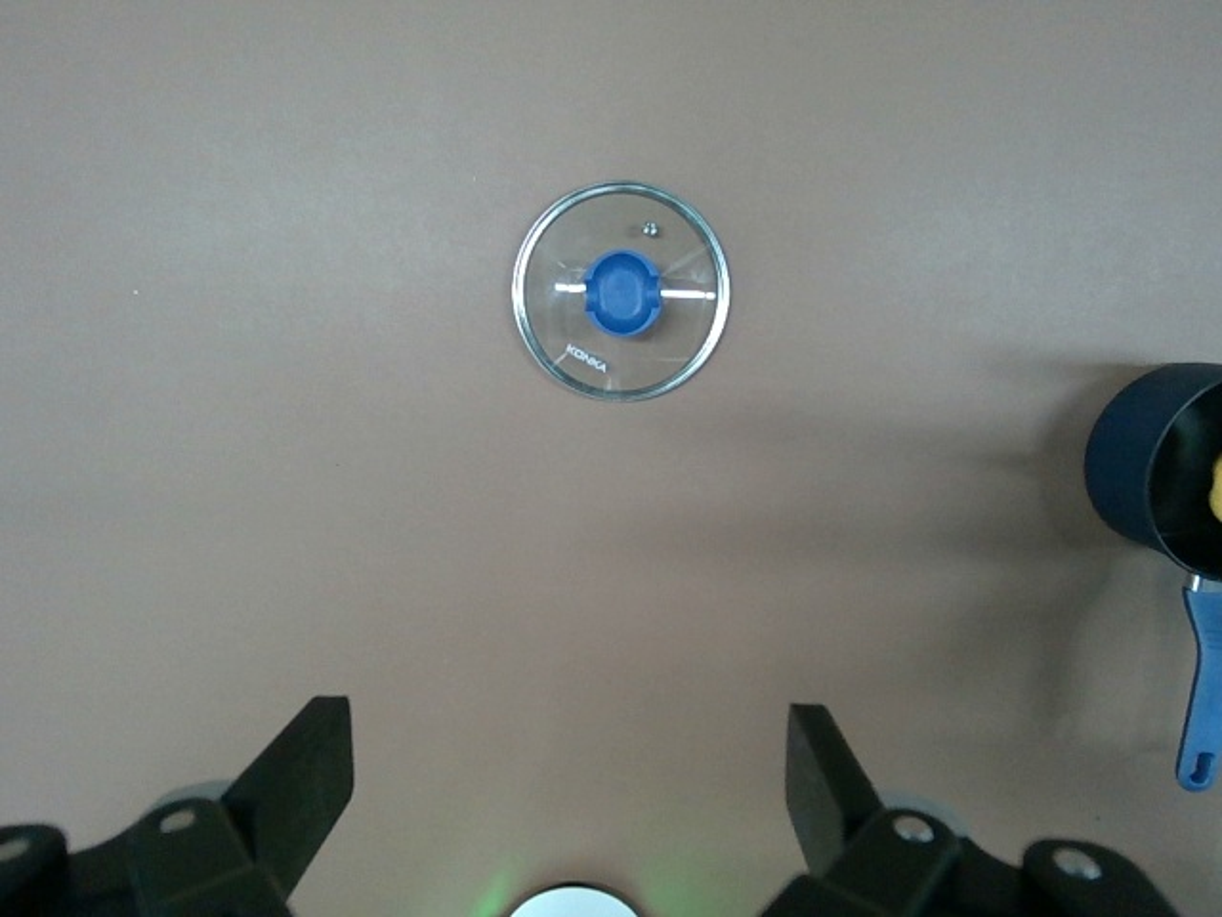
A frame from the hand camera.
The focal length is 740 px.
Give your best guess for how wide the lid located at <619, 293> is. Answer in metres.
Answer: 0.172m
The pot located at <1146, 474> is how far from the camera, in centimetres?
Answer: 55.4cm
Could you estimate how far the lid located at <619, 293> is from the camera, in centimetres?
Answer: 54.6cm
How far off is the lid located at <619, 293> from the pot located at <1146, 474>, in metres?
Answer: 0.420m
